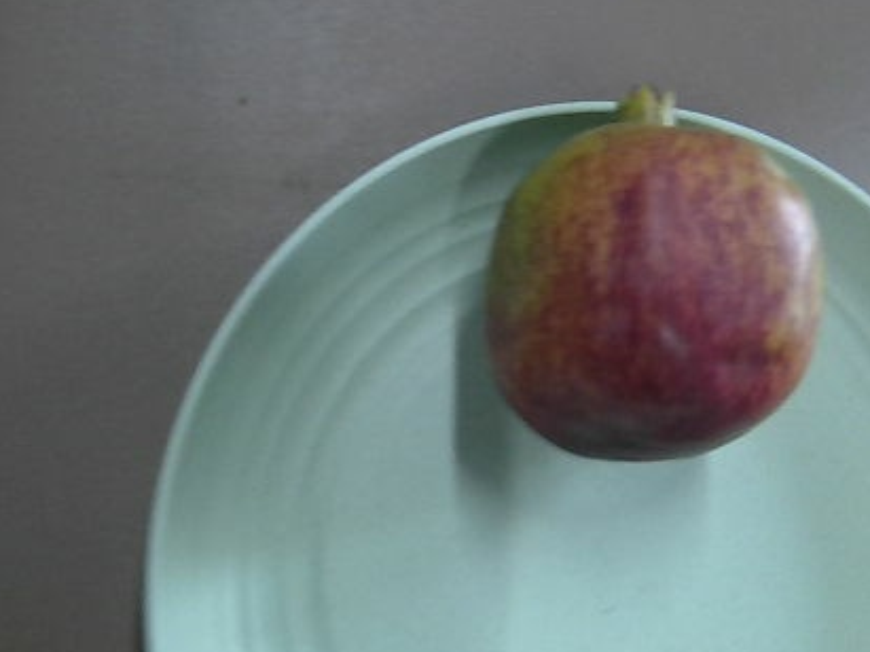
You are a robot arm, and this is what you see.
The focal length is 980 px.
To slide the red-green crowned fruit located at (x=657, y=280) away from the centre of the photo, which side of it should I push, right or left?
left
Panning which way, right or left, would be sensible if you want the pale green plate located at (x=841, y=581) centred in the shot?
right
